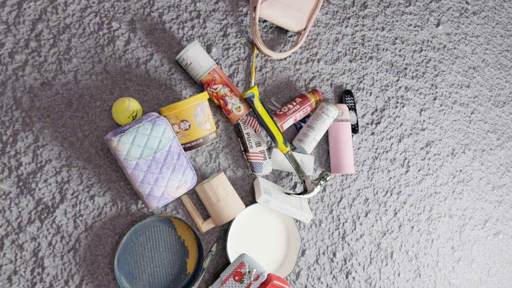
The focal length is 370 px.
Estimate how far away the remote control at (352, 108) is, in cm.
109.3
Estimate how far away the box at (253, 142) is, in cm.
95.2
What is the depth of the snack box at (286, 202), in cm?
94.4
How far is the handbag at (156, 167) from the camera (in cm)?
81.2
